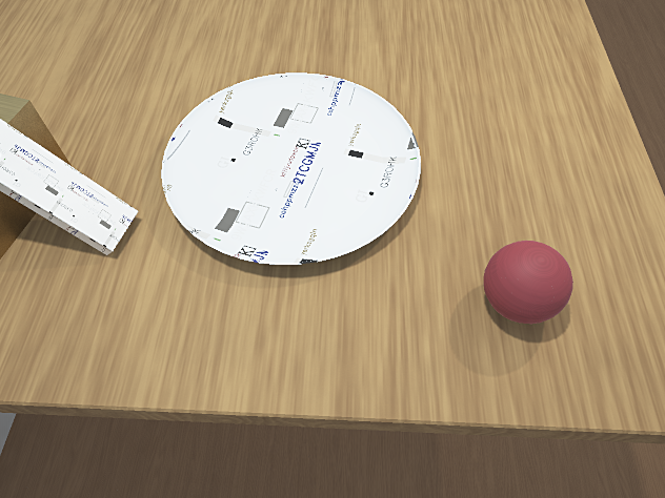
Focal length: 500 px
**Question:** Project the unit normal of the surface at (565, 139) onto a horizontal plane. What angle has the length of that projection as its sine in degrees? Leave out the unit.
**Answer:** 0

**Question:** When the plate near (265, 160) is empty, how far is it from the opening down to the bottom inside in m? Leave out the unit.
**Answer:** 0.015

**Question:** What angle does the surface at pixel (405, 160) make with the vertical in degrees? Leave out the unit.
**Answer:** 66

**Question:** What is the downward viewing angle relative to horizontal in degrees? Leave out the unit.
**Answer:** 57

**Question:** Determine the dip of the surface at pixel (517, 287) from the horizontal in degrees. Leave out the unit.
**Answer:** 49

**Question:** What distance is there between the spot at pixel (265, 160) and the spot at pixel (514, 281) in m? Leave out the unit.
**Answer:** 0.272

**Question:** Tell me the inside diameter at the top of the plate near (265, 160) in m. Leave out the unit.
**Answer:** 0.251

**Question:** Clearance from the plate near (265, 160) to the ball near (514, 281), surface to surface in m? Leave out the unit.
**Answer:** 0.088

